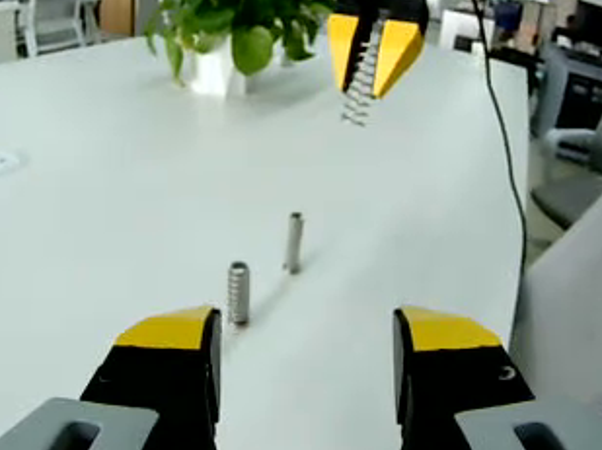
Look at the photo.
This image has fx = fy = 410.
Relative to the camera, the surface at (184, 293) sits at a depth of 33.5 centimeters.
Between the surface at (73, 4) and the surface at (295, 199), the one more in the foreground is the surface at (295, 199).
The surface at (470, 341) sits 9.3 centimeters from the camera.
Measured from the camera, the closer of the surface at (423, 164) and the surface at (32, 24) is the surface at (423, 164).
